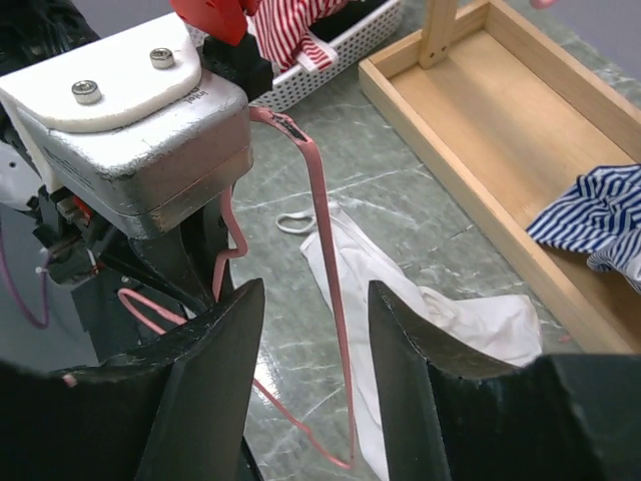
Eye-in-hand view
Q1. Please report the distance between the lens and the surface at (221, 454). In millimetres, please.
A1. 92 millimetres

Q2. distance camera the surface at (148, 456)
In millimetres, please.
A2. 62 millimetres

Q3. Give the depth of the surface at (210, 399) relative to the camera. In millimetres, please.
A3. 84 millimetres

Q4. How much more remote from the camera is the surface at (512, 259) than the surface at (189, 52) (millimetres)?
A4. 367 millimetres

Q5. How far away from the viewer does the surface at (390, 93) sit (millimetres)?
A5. 536 millimetres

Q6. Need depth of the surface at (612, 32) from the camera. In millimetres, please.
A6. 561 millimetres

